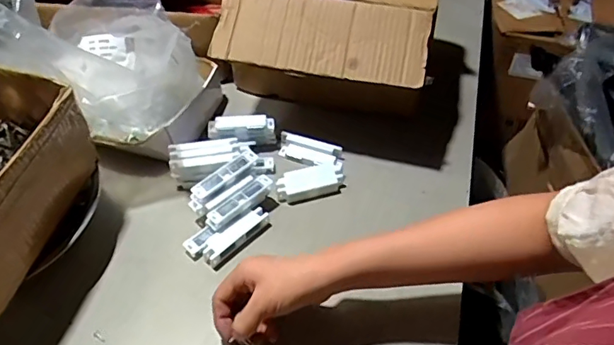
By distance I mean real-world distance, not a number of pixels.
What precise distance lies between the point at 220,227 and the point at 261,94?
0.950 feet

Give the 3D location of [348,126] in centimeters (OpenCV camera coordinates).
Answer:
(6.4, -7.3, 78.1)

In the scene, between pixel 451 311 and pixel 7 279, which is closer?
pixel 7 279

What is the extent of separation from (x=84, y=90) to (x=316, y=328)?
0.38 meters

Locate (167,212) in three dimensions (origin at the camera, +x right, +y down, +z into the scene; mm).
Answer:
(-181, 51, 660)

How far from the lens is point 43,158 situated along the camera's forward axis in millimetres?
501

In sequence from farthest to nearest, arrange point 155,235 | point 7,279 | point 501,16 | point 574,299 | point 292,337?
point 501,16, point 155,235, point 292,337, point 7,279, point 574,299

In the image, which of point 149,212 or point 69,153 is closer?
point 69,153

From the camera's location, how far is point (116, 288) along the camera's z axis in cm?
58.8

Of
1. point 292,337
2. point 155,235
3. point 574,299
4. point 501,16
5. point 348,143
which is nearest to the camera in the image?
point 574,299

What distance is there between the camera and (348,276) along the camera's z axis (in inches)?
19.24

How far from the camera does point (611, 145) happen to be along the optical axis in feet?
2.65

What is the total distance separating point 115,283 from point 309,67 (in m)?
0.35

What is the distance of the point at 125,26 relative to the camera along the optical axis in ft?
2.25

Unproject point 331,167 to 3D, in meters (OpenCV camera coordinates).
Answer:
(0.035, -0.007, 0.701)

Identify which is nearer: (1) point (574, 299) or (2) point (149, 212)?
(1) point (574, 299)

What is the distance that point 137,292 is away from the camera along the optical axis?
1.920ft

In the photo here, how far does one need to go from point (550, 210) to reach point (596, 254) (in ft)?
0.35

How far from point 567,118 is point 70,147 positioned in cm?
76.6

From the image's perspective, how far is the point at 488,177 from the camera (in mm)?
1076

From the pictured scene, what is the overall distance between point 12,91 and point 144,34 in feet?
0.62

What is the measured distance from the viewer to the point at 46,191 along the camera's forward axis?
20.63 inches

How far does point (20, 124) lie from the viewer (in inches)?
23.56
